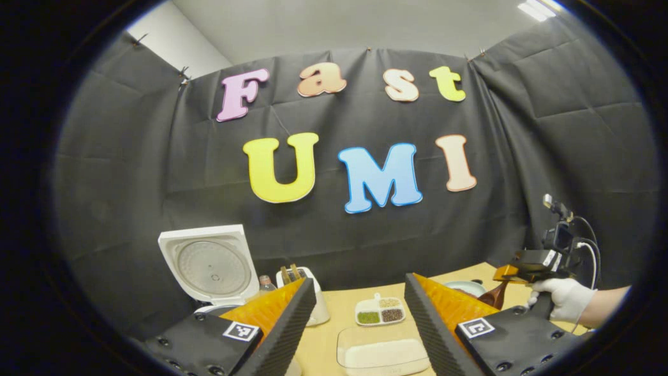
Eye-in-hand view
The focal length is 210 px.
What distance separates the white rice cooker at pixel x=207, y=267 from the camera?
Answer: 44.3 centimeters
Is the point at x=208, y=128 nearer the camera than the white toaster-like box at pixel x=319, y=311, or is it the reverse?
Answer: the white toaster-like box at pixel x=319, y=311
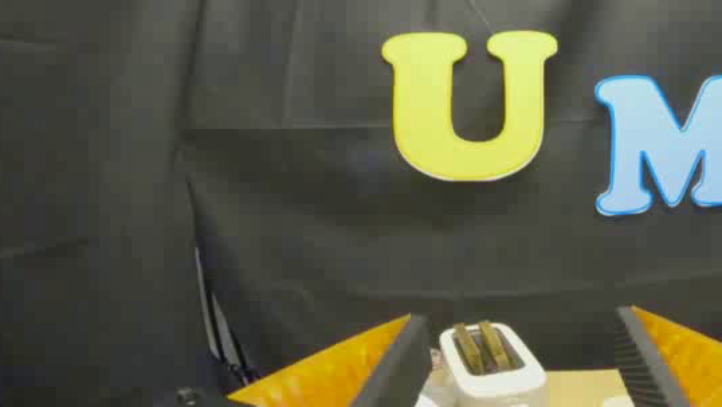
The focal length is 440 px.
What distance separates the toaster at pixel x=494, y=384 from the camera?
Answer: 58.1 centimeters
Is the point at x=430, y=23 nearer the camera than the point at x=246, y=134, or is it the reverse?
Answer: the point at x=430, y=23
